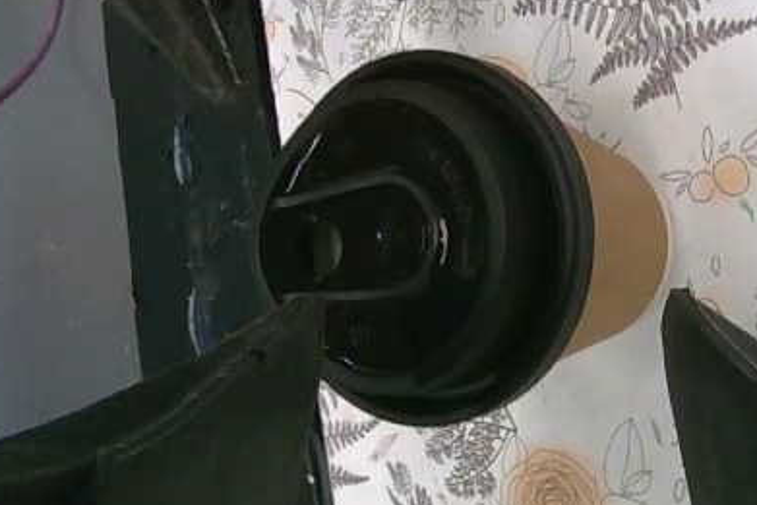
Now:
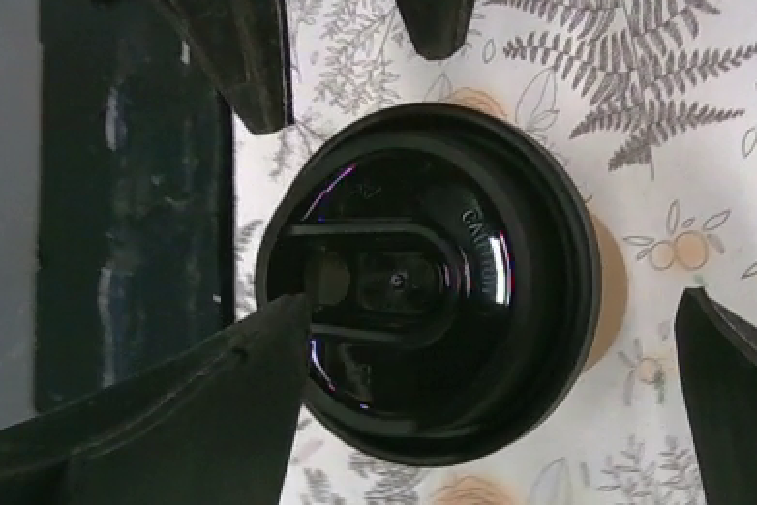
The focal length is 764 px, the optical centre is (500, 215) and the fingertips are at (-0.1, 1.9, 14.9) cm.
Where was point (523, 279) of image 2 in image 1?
[497, 217]
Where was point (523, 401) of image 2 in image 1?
[527, 349]
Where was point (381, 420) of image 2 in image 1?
[384, 380]
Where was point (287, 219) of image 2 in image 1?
[271, 193]
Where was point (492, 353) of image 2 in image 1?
[475, 299]
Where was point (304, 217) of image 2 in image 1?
[288, 188]
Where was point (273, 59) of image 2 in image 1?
[196, 5]
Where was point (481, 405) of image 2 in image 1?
[470, 354]
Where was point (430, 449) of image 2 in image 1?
[439, 405]
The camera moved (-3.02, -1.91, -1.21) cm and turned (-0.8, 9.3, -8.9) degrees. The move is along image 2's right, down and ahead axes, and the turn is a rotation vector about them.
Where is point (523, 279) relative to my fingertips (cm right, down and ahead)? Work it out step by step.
Same point in image 1: (497, 217)
Lens distortion: small
Corrected for the turn = (497, 217) rotated by (0.8, -9.3, 8.9) degrees = (373, 196)
Parallax in x = 373 - 523 = -150 px
Pixels from centre = 373 - 500 = -127 px
Depth = (focal length · move right - pixels from centre · move ahead) / parallax = (764 · (-3.02) - (-127) · (-1.21)) / (-150) = (-2307.28 - 153.67) / (-150) = -2460.95 / (-150) = 16.4 cm
Right of the camera = (x - centre x) · depth / focal length = (523 - 500) · 16.4 / 764 = 0.5 cm
Down from the camera = (y - centre y) · depth / focal length = (279 - 215) · 16.4 / 764 = 1.4 cm
Offset = (right, down, depth) - fingertips = (0.5, 1.4, 16.4) - (-0.1, 1.9, 14.9) = (0.6, -0.5, 1.5) cm
Is that point where the fingertips would close? maybe
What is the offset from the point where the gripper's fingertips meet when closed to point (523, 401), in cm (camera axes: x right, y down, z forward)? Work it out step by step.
Same point in image 1: (527, 349)
Lens distortion: small
Corrected for the turn = (527, 349) rotated by (0.8, -9.3, 8.9) degrees = (383, 332)
Parallax in x = 383 - 523 = -140 px
Pixels from centre = 383 - 500 = -117 px
Depth = (focal length · move right - pixels from centre · move ahead) / parallax = (764 · (-3.02) - (-117) · (-1.21)) / (-140) = (-2307.28 - 141.57) / (-140) = -2448.85 / (-140) = 17.5 cm
Right of the camera = (x - centre x) · depth / focal length = (523 - 500) · 17.5 / 764 = 0.5 cm
Down from the camera = (y - centre y) · depth / focal length = (401 - 215) · 17.5 / 764 = 4.3 cm
Offset = (right, down, depth) - fingertips = (0.5, 4.3, 17.5) - (-0.1, 1.9, 14.9) = (0.6, 2.4, 2.6) cm
Is that point where the fingertips would close? no
